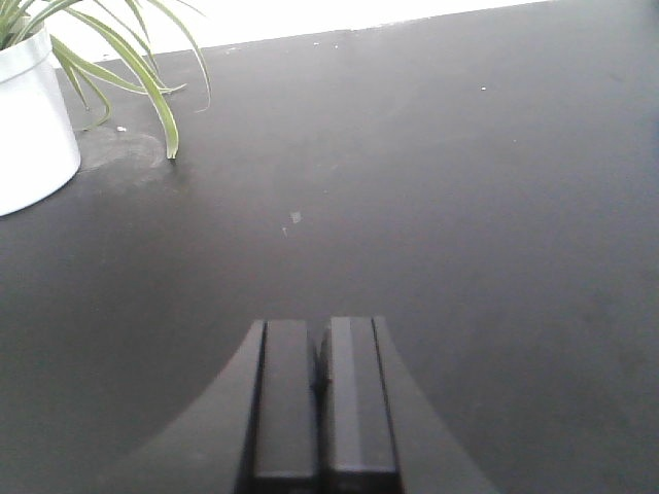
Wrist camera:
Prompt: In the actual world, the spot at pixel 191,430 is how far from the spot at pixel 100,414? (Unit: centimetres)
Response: approximately 22.8 centimetres

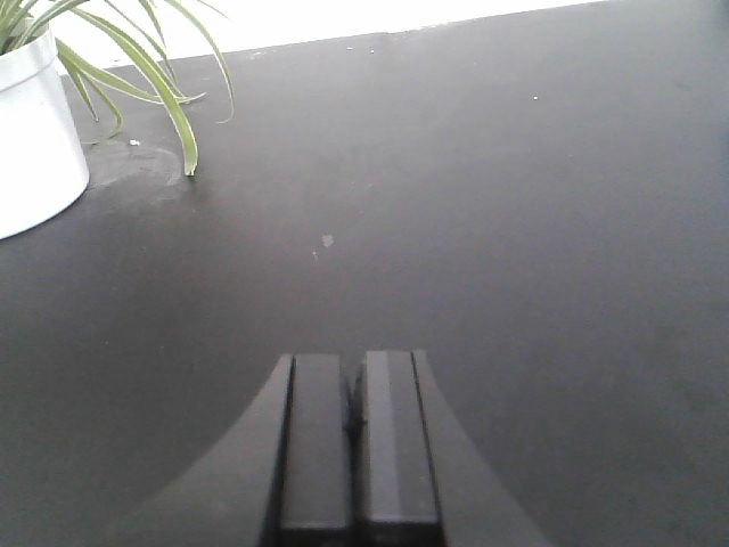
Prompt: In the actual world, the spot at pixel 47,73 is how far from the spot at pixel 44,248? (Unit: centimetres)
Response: approximately 13.5 centimetres

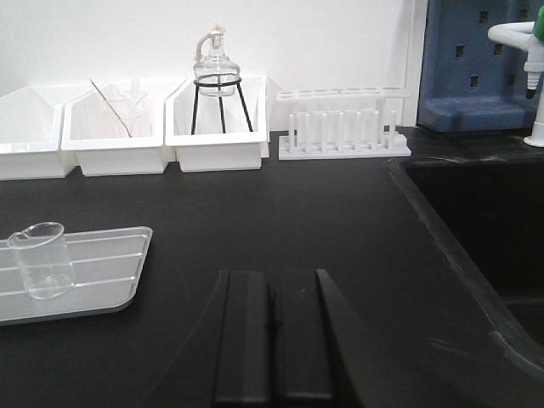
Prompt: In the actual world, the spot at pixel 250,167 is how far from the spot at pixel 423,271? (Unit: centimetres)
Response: approximately 32.3 centimetres

